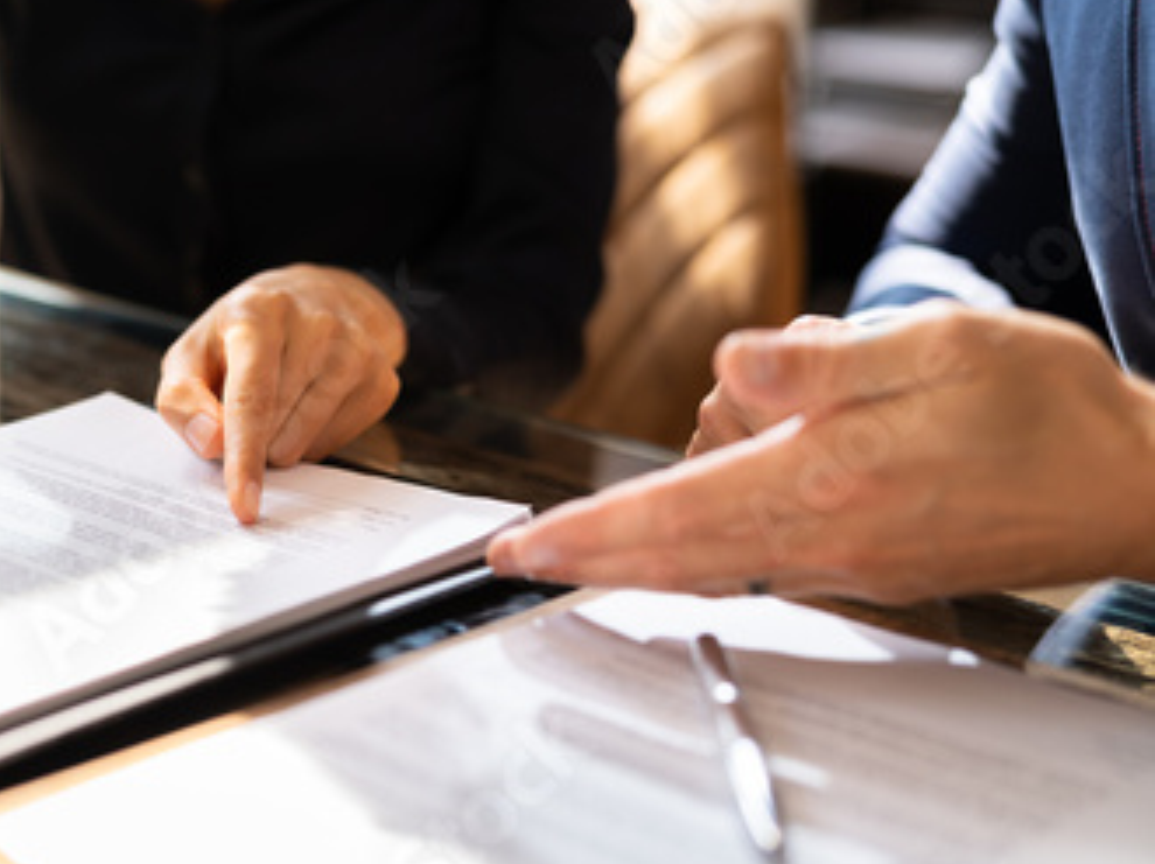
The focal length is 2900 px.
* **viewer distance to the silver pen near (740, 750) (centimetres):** 80
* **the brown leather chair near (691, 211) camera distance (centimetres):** 166
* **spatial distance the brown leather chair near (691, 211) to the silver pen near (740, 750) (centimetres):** 90
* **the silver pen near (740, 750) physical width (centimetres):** 1
